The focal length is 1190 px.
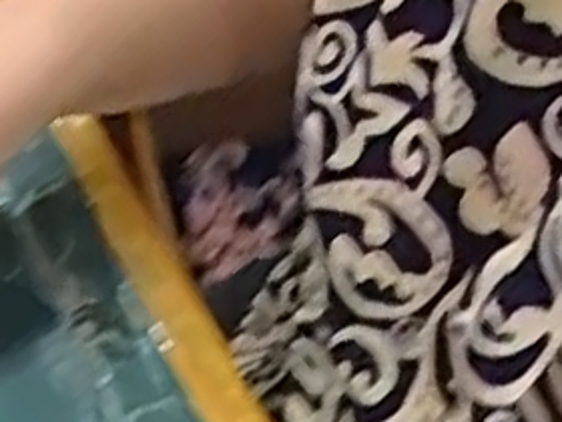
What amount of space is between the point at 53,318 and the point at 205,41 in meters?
0.119

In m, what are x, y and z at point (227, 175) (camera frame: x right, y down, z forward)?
(-0.055, -0.036, 1.218)

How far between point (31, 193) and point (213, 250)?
69.8 cm

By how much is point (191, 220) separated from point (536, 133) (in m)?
0.907

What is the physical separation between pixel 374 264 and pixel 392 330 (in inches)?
0.84

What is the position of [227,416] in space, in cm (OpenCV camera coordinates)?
(-2.0, 7.7, 44.4)

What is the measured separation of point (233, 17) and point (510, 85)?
17.1cm

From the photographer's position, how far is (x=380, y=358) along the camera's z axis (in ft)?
1.249

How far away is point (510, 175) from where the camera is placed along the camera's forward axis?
1.045 ft

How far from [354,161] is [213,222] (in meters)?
0.843

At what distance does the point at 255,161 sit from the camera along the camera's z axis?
4.017ft

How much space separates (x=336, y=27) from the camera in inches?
14.00

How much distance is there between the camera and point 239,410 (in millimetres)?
445

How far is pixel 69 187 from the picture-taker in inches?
18.88

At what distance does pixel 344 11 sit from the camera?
353 millimetres

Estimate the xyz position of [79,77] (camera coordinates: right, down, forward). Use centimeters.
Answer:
(-7.1, -4.8, 42.0)

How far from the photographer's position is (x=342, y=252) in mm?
375

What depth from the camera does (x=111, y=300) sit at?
0.459 m
